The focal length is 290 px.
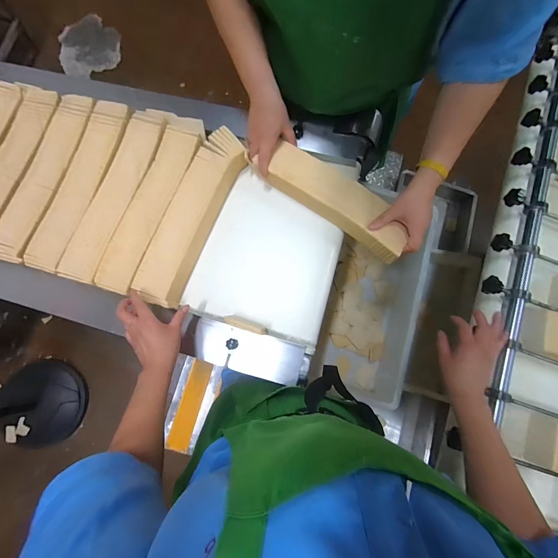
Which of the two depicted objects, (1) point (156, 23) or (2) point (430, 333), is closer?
(2) point (430, 333)

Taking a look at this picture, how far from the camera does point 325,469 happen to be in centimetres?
22.8

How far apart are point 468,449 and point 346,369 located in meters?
0.571

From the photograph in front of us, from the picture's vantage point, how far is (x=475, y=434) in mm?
417

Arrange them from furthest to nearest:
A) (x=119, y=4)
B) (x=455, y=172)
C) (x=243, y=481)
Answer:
1. (x=455, y=172)
2. (x=119, y=4)
3. (x=243, y=481)

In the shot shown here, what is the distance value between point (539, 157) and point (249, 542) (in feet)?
2.679

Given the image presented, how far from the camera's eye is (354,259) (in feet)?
3.332

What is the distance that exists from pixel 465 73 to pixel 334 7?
0.226 m

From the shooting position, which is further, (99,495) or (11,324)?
(11,324)

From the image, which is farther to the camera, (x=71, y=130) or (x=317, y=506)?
(x=71, y=130)

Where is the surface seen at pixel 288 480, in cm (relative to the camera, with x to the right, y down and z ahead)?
(0.8, 15.6, 22.4)

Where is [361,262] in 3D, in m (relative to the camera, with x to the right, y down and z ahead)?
(0.290, -0.056, 1.022)

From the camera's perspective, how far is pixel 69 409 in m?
1.439

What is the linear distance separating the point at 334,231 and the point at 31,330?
1.668m

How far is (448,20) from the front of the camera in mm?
414

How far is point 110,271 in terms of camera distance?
22.50 inches

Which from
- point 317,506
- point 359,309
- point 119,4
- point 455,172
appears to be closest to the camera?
point 317,506

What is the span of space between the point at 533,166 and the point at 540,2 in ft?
1.077

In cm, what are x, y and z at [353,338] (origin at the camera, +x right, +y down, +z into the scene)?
(25.4, 20.4, 98.6)

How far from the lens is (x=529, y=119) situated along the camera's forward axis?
620mm

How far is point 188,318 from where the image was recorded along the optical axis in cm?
57.9

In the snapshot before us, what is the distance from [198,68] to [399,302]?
185.4cm

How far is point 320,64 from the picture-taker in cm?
48.4
